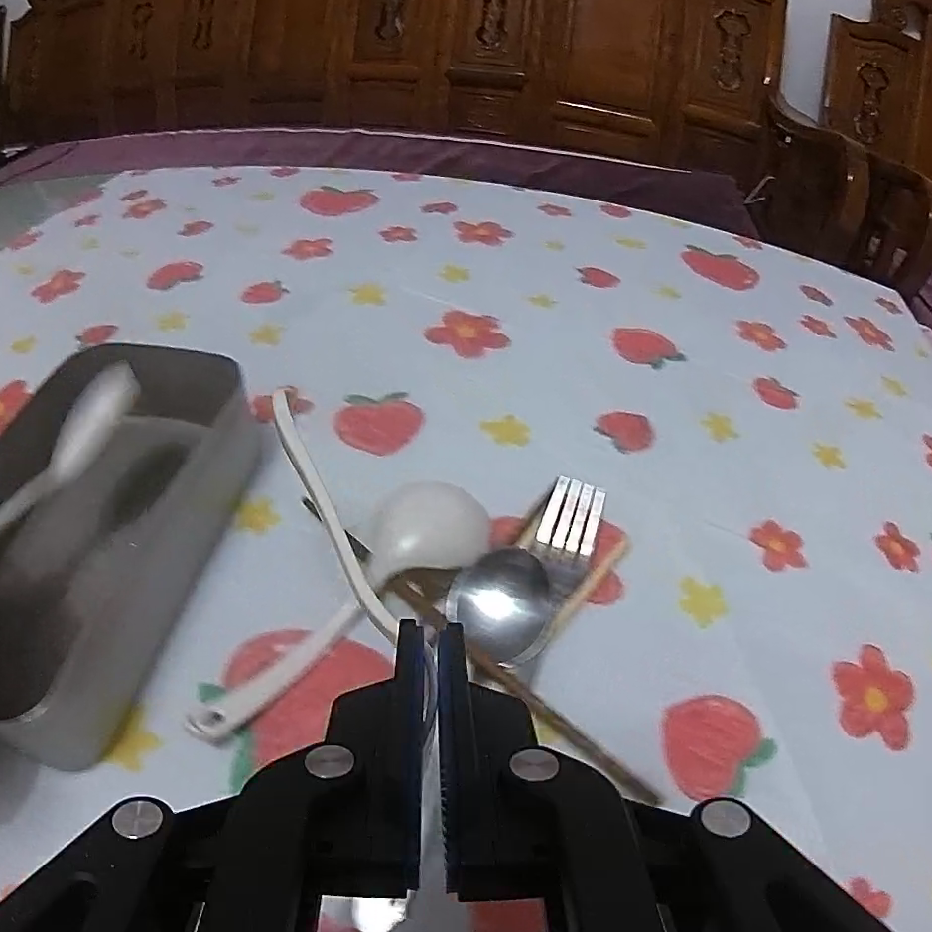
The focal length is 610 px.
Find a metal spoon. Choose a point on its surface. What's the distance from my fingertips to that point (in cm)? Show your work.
Where the fingertips would meet: pixel (434, 660), depth ≈ 12.9 cm
Metal spoon: pixel (501, 599), depth ≈ 23.9 cm
Ahead = object depth - fingertip depth = 23.9 - 12.9 = 11.0 cm
Right of the fingertips ≈ 2.8 cm
Down from the fingertips ≈ 0.6 cm
Total distance = sqrt(ahead^2 + right^2 + down^2) = sqrt(11.0^2 + 2.8^2 + 0.6^2) = 11.4 cm
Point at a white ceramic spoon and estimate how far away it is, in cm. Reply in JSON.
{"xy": [430, 523], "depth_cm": 27.0}
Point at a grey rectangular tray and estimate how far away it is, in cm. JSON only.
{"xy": [49, 635], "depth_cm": 24.0}
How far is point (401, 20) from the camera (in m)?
1.014
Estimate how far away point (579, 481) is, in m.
0.313
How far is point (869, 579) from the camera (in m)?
0.273
